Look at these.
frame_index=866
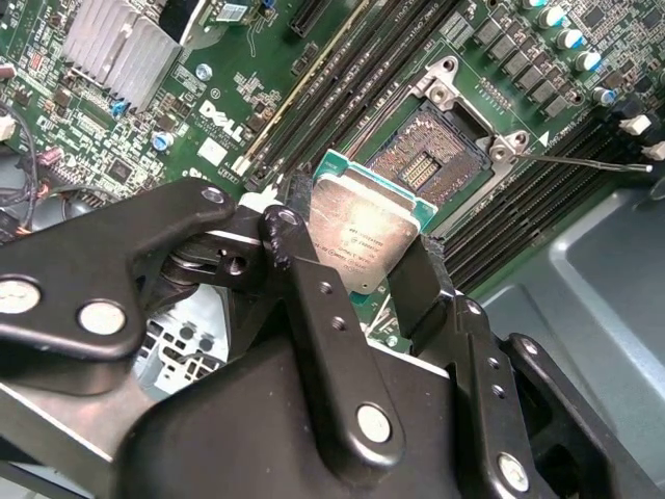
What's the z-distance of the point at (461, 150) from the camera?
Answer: Roughly 0.220 m from the viewpoint.
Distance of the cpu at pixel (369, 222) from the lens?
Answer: It's about 0.144 m away.
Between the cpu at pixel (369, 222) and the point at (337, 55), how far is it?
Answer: That's roughly 0.105 m.
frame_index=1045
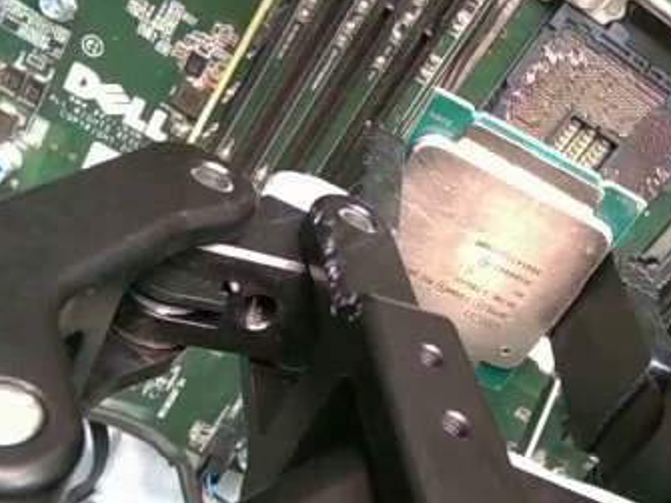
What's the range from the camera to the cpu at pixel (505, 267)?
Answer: About 0.145 m from the camera.
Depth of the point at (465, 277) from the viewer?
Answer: Its depth is about 0.146 m.
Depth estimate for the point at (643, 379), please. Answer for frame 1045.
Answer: 0.118 m from the camera.
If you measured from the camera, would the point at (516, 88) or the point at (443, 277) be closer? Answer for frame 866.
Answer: The point at (443, 277), by the look of it.
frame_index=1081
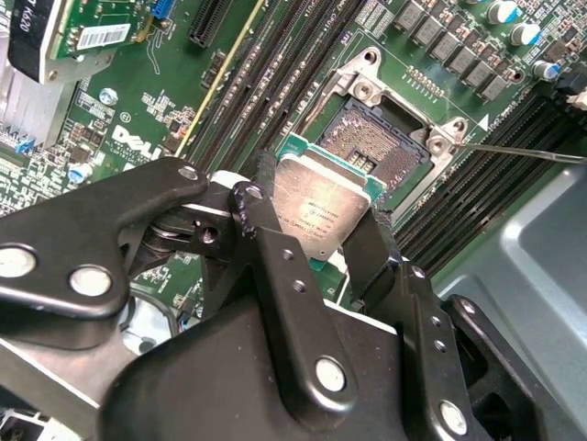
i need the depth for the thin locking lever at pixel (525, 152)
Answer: It's roughly 0.142 m from the lens.
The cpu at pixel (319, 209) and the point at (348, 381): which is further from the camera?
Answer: The cpu at pixel (319, 209) is deeper.
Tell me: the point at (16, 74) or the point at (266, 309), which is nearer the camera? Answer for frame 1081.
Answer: The point at (266, 309) is closer.
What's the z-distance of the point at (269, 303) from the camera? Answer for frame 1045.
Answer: About 0.114 m.
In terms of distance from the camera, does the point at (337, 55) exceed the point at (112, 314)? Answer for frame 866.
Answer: Yes
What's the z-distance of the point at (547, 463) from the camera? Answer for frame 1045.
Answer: Close to 0.241 m.
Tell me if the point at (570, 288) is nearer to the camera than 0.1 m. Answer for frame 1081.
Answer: No
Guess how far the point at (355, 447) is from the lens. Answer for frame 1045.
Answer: Estimated at 0.081 m.
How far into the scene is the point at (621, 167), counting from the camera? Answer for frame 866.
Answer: 0.215 m.
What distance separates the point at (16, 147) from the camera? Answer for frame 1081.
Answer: Its depth is about 0.185 m.
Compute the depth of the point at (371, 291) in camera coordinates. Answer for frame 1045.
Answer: 0.098 m from the camera.
